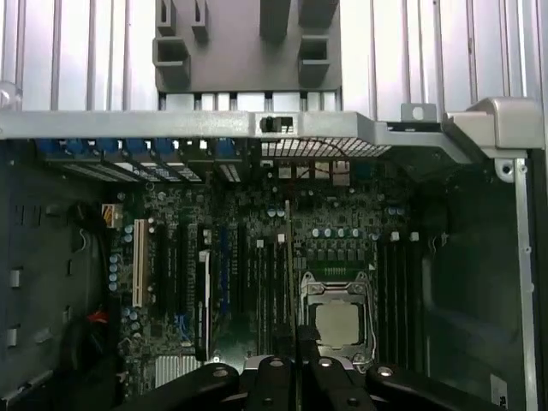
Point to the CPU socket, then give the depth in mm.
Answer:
[335, 321], 339 mm

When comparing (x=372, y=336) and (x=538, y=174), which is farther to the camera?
(x=372, y=336)

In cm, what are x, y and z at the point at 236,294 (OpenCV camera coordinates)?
(-3.8, 8.7, 34.5)

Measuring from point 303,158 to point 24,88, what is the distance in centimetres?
32.3

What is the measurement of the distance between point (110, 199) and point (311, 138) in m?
0.241

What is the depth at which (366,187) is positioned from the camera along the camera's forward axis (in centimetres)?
35.8

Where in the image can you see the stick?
[289,257]

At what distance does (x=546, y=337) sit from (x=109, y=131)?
292mm

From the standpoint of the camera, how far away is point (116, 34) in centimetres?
38.2

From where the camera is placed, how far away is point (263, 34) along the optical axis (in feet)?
1.238

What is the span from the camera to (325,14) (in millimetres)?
363

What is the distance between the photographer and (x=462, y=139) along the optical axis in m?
0.217

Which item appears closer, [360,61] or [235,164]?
[235,164]

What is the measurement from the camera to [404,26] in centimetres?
39.4

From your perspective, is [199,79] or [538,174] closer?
[538,174]

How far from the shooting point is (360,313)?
0.344 m

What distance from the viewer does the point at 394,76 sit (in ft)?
1.273

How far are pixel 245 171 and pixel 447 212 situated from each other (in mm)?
185

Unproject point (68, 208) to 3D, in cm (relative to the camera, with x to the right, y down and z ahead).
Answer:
(-17.4, -0.1, 28.4)
